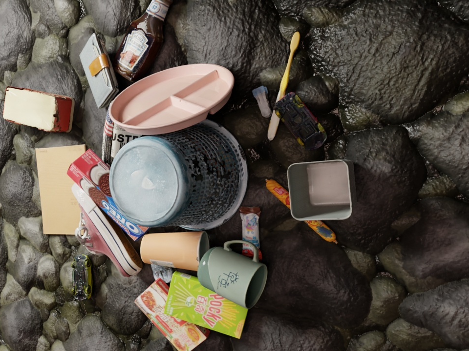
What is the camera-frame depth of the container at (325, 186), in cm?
72.1
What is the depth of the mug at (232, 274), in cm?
81.5
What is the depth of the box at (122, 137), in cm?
95.6
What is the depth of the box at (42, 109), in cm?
103.8
